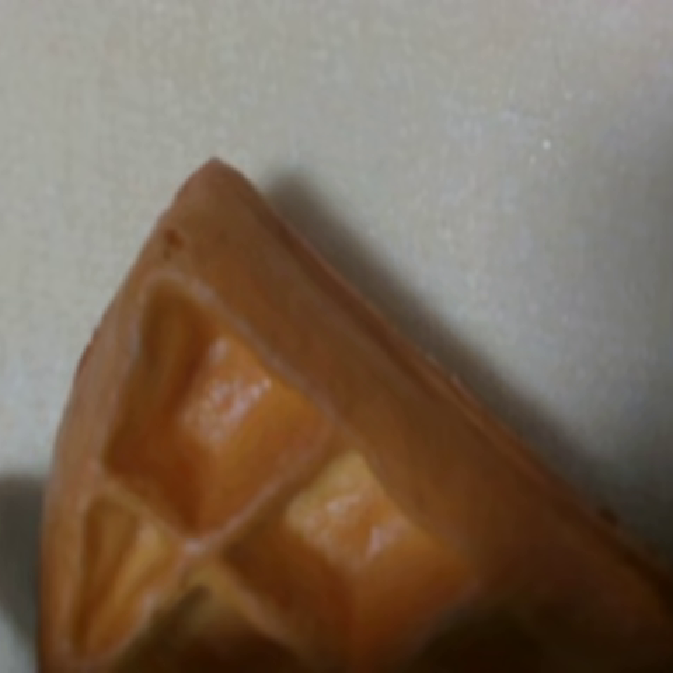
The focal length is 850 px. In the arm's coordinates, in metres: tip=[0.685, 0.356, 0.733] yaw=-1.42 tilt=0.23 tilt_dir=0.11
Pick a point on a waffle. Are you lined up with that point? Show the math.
Waffle: pixel (281, 497)
Where the gripper would land: (330, 548)
Gap right in the image ~ -0.006 m
Gap up in the image ~ 0.019 m
Image right, in the arm's axes = (cos(yaw), sin(yaw)) = (cos(-1.42), sin(-1.42)) = (0.150, -0.989)
Image up, in the arm's axes = (-sin(yaw), cos(yaw)) = (0.989, 0.150)
Move = gap right * image right + gap up * image up = -0.006 * (0.150, -0.989) + 0.019 * (0.989, 0.150) = (0.018, 0.009) m
Target = tip + move = (0.685, 0.356) + (0.018, 0.009) = (0.703, 0.365) m
Distance to move = sqrt(0.018**2 + 0.009**2) = 0.02012 m
Lined up (within 0.02 m)? 0.02012 >= 0.02, so no
